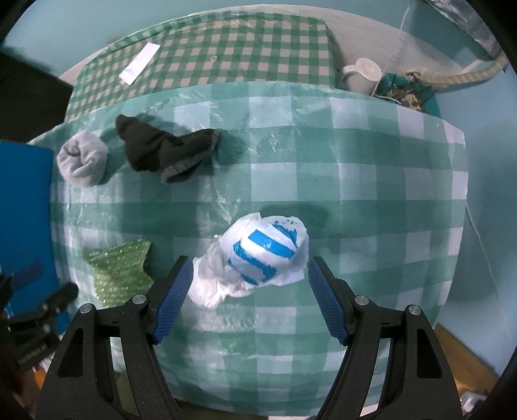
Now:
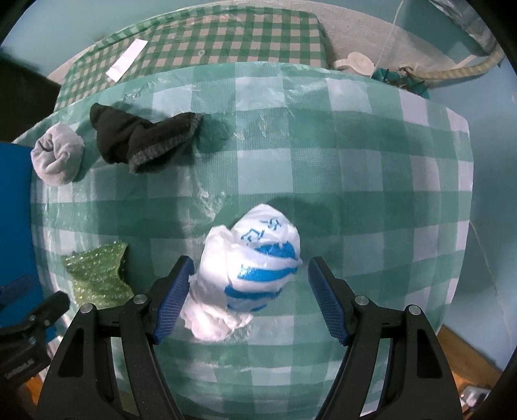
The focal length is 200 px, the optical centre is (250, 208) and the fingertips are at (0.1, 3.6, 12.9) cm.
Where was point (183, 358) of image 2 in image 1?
[196, 345]
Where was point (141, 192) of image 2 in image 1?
[165, 196]
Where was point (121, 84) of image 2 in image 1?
[143, 96]
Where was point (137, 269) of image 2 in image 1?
[160, 264]
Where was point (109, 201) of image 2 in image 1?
[134, 203]
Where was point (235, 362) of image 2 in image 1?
[243, 349]
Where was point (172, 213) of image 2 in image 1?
[193, 215]
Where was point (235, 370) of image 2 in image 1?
[242, 357]
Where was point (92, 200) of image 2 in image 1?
[116, 202]
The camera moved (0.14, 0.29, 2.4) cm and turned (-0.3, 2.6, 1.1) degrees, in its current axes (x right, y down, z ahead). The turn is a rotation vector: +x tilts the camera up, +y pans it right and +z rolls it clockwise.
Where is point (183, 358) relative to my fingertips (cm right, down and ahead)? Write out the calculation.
Same point in image 1: (196, 345)
Lens distortion: too large to triangulate
Depth ≈ 14.0 cm
Right of the camera ≈ -6.3 cm
Down from the camera ≈ 14.0 cm
Offset = (right, down, depth) − fingertips = (-6.3, 14.0, 14.0) − (0.1, 3.6, 12.9) = (-6.4, 10.4, 1.1) cm
Between the fingers? no
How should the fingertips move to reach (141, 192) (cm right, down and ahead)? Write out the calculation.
Same point in image 1: (165, 196)
Lens distortion: too large to triangulate
Depth ≈ 13.7 cm
Right of the camera ≈ -8.4 cm
Down from the camera ≈ -1.3 cm
Offset = (right, down, depth) − fingertips = (-8.4, -1.3, 13.7) − (0.1, 3.6, 12.9) = (-8.5, -4.9, 0.8) cm
Between the fingers? no
